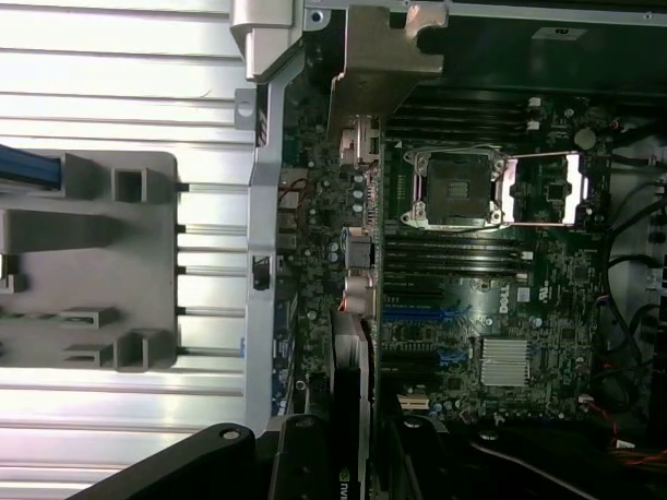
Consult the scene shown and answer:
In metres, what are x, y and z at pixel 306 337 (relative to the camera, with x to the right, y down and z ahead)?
(-0.026, 0.082, 0.400)

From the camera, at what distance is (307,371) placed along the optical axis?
40.1 centimetres

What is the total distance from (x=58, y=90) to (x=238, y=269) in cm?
24.0

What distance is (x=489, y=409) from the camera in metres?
0.406

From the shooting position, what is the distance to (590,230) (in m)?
0.400

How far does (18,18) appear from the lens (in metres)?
0.401

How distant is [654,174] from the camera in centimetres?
40.7

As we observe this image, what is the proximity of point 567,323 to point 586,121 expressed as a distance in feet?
0.617

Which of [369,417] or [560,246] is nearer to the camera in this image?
[369,417]

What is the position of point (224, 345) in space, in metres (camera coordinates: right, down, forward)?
(-0.107, 0.094, 0.418)

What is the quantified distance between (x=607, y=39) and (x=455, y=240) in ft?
0.609

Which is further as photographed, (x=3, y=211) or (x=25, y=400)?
(x=25, y=400)

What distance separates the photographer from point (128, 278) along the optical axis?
40.9cm

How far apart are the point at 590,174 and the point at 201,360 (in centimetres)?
40.9

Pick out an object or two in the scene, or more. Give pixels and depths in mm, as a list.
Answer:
- motherboard [475,288]: 399 mm
- gpu [350,418]: 128 mm

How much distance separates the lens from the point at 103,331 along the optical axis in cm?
40.9

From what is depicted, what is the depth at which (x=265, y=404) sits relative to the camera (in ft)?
0.818

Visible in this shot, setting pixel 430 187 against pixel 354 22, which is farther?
pixel 430 187
